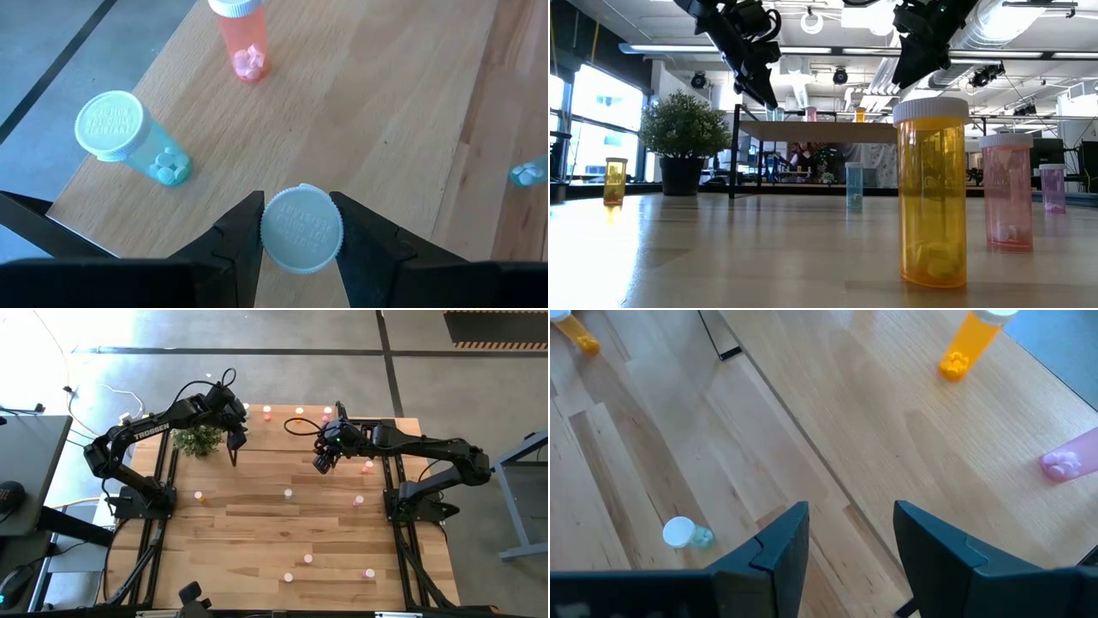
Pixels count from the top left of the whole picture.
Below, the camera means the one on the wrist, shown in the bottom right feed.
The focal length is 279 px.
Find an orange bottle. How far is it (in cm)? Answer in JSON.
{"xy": [966, 340], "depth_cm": 18.6}
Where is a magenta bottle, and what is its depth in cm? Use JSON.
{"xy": [1074, 457], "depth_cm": 17.9}
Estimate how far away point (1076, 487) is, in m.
0.19
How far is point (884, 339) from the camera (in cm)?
23.0
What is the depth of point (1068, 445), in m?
0.18
